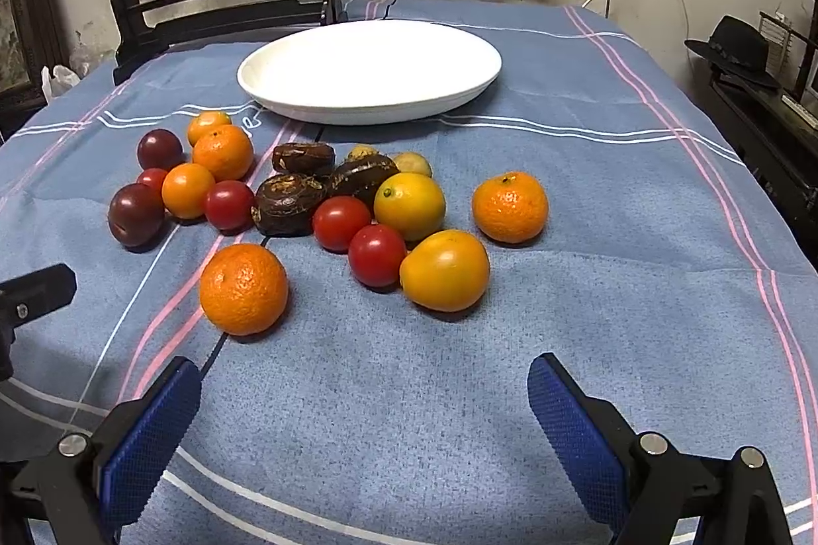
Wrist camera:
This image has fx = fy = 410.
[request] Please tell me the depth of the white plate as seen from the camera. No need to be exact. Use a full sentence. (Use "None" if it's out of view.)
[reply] By my estimate, the white plate is 41 cm from the camera.
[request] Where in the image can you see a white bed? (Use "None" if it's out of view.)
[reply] None
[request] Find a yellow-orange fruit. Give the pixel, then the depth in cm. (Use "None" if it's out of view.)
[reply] (445,268), 17 cm
